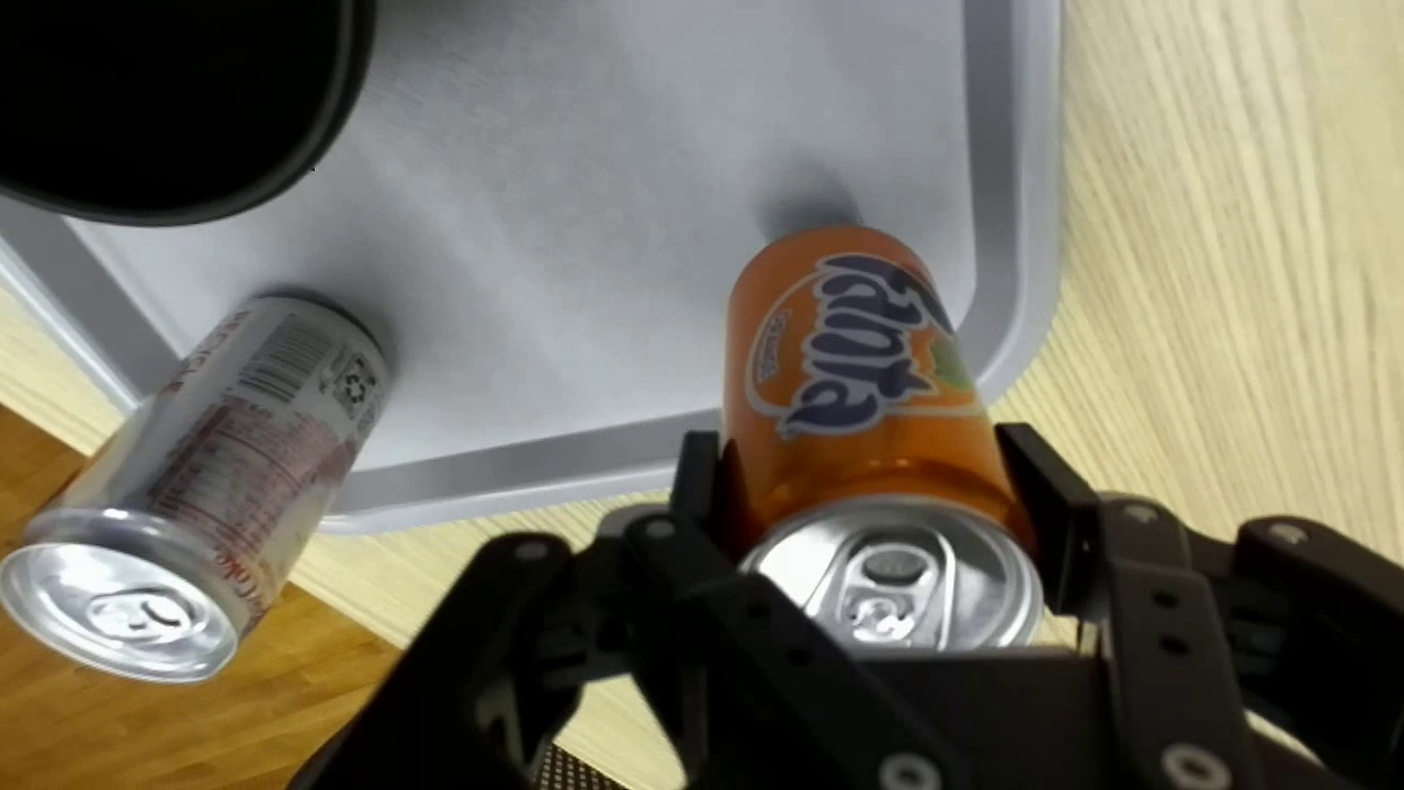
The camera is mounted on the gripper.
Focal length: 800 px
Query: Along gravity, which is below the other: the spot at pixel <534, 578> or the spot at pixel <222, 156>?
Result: The spot at pixel <222, 156>
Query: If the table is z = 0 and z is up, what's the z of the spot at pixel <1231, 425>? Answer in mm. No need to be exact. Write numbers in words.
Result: Zero millimetres
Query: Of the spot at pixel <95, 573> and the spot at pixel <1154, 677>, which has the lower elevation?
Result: The spot at pixel <95, 573>
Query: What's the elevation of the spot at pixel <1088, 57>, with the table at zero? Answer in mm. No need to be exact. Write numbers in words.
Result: Zero millimetres
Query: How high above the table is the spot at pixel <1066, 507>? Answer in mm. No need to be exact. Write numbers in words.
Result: One hundred twenty-seven millimetres
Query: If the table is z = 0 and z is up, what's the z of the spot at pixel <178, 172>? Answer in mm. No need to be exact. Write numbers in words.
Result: Fifty-three millimetres
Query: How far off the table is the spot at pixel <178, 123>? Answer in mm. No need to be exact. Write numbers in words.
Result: Thirty-eight millimetres
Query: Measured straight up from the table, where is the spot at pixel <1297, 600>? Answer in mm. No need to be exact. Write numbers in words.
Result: One hundred forty-seven millimetres
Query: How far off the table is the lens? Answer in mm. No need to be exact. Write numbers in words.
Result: Two hundred eighteen millimetres
